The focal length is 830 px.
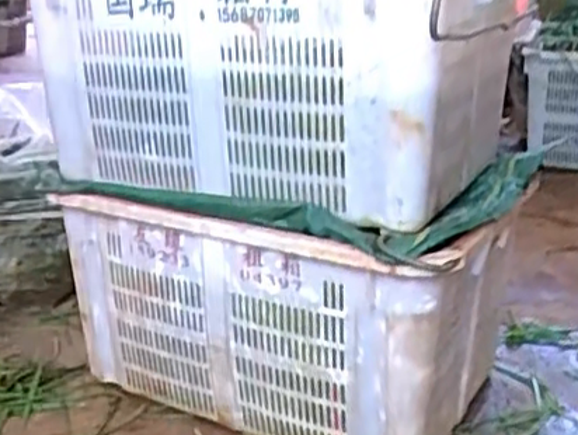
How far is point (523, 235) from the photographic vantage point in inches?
81.77

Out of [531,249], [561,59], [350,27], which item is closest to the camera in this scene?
[350,27]

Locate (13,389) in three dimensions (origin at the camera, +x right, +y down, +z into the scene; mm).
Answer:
(-466, 290, 1405)

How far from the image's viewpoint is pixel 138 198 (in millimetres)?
1196

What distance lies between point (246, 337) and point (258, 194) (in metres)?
0.219

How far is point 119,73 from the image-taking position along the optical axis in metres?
1.148

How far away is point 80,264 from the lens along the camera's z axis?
1.329 meters

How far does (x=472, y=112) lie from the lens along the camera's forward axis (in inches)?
45.33

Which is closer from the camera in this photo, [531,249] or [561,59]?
[531,249]

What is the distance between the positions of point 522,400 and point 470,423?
10.6 centimetres

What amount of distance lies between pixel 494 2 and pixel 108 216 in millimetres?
635

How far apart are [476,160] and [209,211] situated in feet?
1.324

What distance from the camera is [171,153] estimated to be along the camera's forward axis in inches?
46.67

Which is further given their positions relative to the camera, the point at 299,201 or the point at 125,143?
the point at 125,143

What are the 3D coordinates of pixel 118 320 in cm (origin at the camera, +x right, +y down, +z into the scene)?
(-27.5, 16.6, 134.3)

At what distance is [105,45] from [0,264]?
0.668 m

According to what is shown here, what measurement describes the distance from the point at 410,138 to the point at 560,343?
0.793 metres

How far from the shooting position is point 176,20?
107.1 cm

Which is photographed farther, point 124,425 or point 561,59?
point 561,59

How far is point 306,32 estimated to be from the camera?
3.381 ft

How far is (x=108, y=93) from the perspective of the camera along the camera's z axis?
1.172m

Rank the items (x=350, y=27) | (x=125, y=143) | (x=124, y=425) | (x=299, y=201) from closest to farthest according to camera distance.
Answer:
1. (x=350, y=27)
2. (x=299, y=201)
3. (x=125, y=143)
4. (x=124, y=425)

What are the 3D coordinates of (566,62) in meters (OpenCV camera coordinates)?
(0.836, -0.469, 2.536)
